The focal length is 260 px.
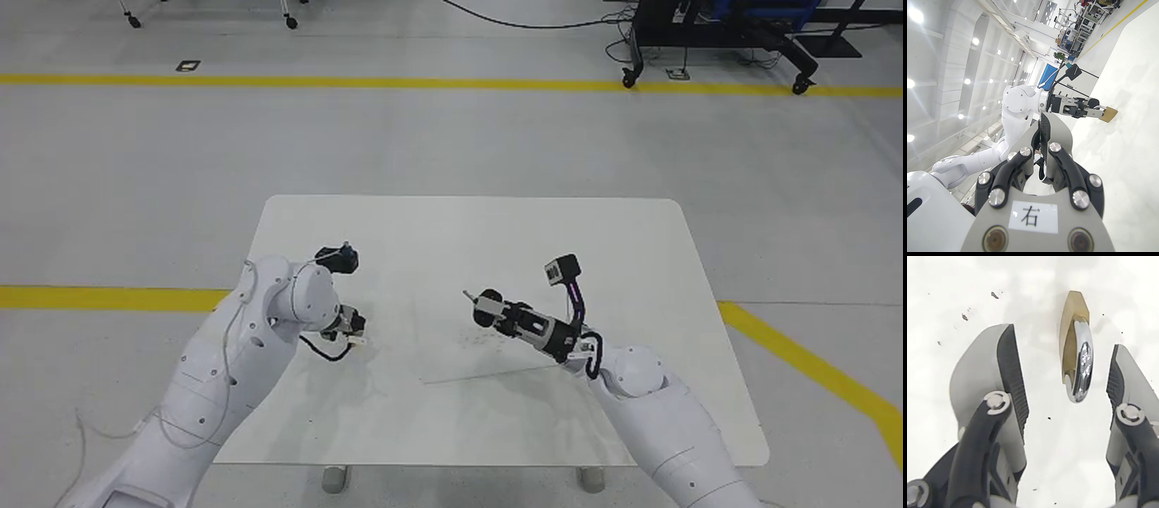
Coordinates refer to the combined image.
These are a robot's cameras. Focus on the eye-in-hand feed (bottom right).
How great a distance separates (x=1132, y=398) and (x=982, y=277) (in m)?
0.106

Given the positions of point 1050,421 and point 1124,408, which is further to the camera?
point 1050,421

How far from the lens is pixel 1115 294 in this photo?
0.147m

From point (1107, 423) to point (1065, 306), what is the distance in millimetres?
109

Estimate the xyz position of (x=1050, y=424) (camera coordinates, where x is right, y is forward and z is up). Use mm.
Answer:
(14, 214, -34)

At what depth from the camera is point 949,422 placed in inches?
8.50

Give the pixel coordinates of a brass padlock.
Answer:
(1070,321)

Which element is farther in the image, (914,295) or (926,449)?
(926,449)

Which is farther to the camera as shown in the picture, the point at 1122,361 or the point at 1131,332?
the point at 1131,332

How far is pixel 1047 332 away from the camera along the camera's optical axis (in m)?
0.165

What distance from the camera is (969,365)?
0.109 meters

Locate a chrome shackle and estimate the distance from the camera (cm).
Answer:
[1081, 370], 11.3 cm

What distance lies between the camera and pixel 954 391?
4.25 inches

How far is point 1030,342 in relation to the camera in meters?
0.170

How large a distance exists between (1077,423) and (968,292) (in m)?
0.128

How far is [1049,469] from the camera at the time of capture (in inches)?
9.76

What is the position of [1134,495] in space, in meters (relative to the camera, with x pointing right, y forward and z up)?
(0.029, 0.075, -0.033)

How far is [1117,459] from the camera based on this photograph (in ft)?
0.303

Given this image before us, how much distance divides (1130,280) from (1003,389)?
0.324 feet
